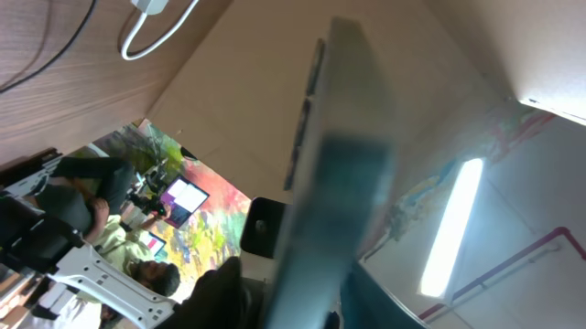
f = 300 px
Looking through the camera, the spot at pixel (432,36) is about 76.4 cm away.
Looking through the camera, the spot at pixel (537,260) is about 235.2 cm away.
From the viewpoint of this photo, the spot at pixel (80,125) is 58.0 cm away.
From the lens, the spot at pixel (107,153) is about 209.4 cm away.
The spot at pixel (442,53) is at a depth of 78.1 cm.
